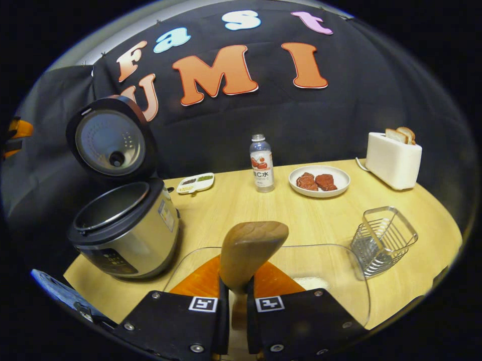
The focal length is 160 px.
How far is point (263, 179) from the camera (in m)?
0.48
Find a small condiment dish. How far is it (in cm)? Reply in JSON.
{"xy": [195, 183], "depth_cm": 67.6}
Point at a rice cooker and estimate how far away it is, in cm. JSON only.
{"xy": [126, 238], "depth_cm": 18.8}
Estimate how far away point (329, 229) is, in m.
0.29
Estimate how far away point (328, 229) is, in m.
0.29
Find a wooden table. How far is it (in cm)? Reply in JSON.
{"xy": [234, 205], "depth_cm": 47.0}
